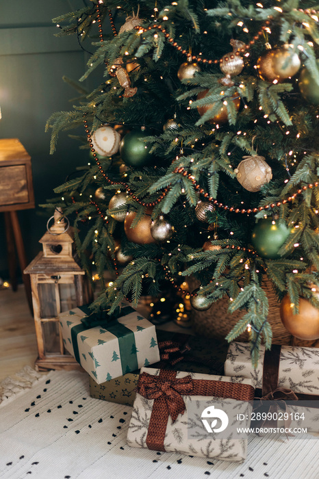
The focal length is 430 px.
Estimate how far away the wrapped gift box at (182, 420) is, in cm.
104.5
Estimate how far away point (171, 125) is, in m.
1.141
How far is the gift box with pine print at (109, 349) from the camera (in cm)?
118.4
